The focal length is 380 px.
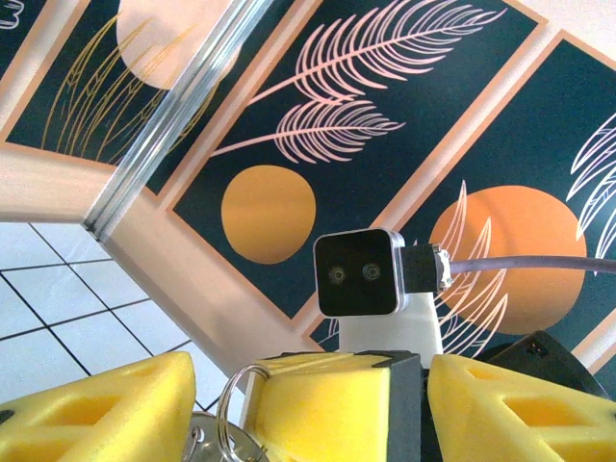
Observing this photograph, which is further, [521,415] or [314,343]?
[314,343]

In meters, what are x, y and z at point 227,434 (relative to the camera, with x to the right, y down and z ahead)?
(-0.019, 0.049, 0.092)

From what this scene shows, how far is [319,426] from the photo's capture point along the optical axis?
0.320 ft

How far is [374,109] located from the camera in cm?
63.0

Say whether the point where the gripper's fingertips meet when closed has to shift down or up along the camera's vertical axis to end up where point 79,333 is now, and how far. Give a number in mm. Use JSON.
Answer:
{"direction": "down", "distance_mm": 92}

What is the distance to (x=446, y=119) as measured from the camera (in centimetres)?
60.2

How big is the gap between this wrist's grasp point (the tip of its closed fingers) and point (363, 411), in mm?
22

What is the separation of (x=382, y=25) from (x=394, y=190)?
27.3 cm

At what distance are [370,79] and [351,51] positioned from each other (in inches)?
2.30

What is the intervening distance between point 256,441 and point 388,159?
0.580 metres

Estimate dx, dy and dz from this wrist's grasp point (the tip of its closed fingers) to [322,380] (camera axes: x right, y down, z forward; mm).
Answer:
(3, 6, 9)

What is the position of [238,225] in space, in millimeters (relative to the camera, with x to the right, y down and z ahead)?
(-124, -14, 694)

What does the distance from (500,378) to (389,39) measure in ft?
2.144

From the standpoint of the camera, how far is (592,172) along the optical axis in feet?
1.813

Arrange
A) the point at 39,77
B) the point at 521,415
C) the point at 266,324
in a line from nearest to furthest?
the point at 521,415 < the point at 39,77 < the point at 266,324

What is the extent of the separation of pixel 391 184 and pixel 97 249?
51.2 centimetres

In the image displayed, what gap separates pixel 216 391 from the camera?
55.6 cm

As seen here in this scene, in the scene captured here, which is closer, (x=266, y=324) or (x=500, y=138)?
(x=500, y=138)

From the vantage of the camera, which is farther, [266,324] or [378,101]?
[266,324]

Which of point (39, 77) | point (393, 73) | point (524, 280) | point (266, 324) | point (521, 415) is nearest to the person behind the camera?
point (521, 415)

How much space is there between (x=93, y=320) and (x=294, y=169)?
0.384 metres

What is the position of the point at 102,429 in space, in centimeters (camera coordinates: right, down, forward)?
(-3.2, 3.1, 5.9)

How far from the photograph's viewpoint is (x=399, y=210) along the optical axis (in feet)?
2.046

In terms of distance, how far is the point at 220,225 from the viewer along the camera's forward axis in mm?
703

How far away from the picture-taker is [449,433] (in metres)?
0.082

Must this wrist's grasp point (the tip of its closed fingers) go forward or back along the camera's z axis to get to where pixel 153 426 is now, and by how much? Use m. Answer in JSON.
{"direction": "back", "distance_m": 0.022}

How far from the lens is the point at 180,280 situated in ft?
2.372
